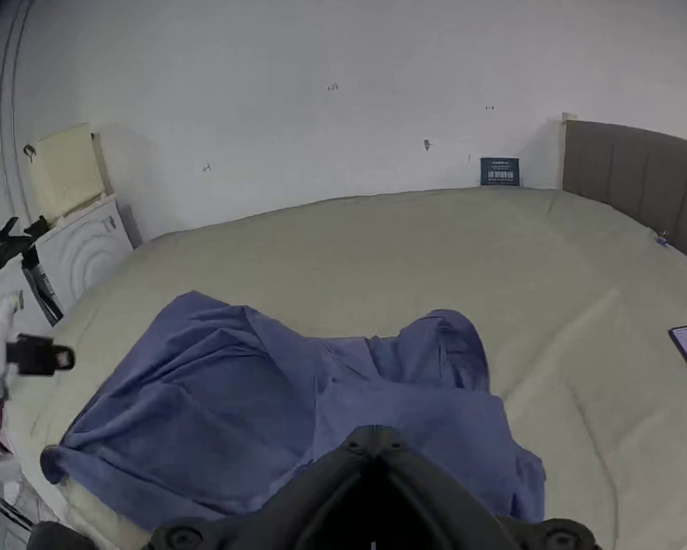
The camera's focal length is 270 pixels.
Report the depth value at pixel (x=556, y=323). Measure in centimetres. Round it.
~28 centimetres
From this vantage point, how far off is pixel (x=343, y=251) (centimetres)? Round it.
~59 centimetres
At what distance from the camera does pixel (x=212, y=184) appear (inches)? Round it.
~47 inches
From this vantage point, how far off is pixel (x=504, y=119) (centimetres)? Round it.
~87 centimetres
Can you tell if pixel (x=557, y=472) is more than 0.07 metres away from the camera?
Yes
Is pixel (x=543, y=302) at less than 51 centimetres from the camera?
Yes
